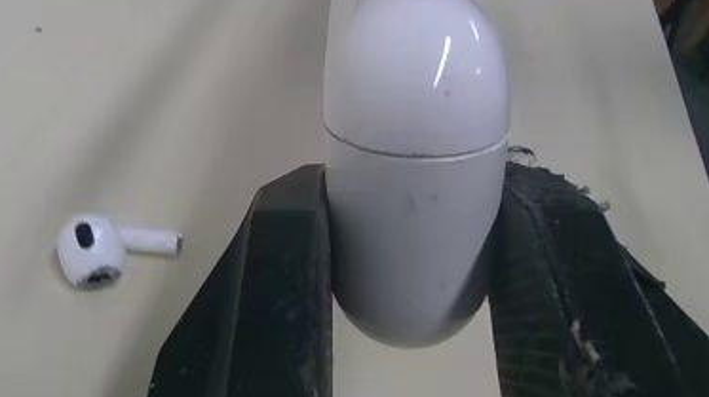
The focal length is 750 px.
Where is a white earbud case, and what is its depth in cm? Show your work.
Location: (413, 170)
Edge pixels: (327, 148), (508, 148)
Apparent span = 508 − 327 = 181 px
Actual span ≈ 1.9 cm
Depth = focal length × actual span / apparent span = 750 × 1.9 / 181 = 7.9 cm
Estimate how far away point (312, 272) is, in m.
0.069
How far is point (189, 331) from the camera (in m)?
0.067
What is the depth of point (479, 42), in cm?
7.8
